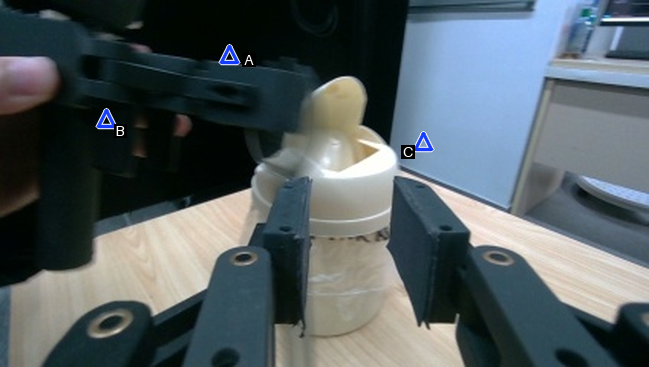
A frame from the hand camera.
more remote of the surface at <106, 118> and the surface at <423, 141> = the surface at <423, 141>
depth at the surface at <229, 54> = 1.078 m
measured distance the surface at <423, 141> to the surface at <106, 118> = 1.758 m
